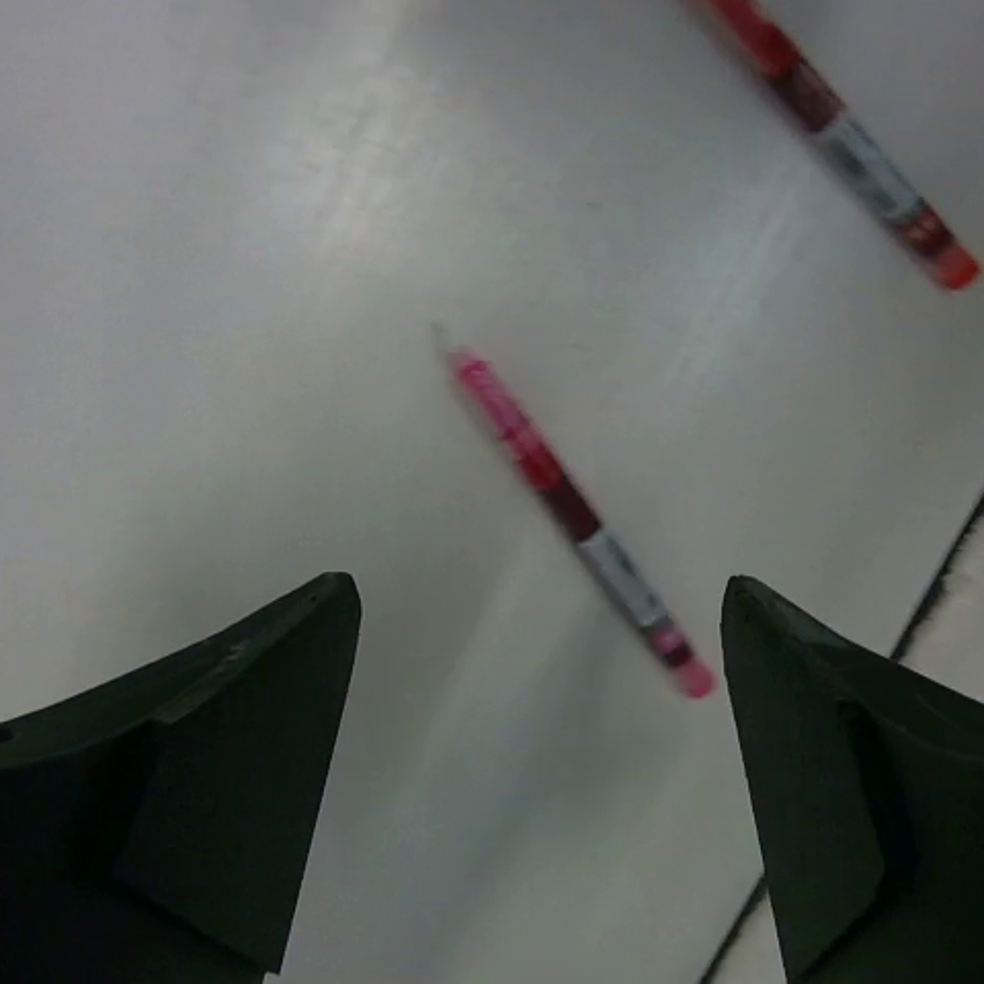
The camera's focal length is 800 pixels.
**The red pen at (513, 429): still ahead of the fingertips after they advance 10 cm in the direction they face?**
No

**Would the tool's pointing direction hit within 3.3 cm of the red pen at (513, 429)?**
Yes

